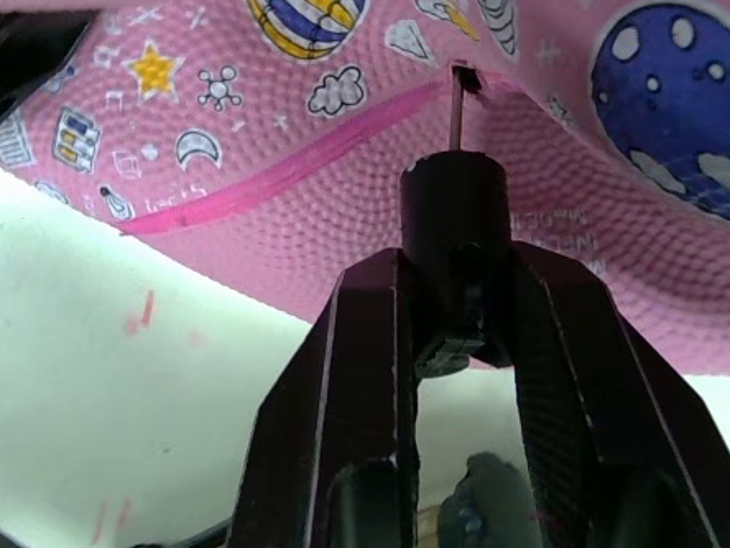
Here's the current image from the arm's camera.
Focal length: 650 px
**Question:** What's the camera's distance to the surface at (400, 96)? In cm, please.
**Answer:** 11.4

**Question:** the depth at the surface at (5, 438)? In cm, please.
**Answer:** 30.2

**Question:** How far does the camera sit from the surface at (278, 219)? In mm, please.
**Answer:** 127

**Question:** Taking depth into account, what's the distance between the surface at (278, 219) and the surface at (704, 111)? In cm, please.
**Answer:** 8.3

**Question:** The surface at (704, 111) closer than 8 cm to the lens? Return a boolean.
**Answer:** true

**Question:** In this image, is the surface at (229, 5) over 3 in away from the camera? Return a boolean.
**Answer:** true

